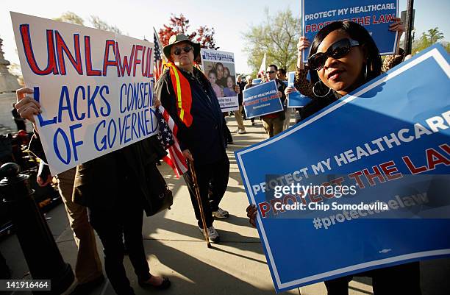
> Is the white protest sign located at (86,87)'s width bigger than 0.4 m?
Yes.
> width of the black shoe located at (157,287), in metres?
Around 0.09 m, I'd say.
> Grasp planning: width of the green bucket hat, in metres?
Looks like 0.28 m.
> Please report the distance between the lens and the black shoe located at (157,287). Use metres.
That's 1.75 m.
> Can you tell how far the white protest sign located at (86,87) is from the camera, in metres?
Looks like 1.27 m.
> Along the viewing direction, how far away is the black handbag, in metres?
The depth is 1.64 m.
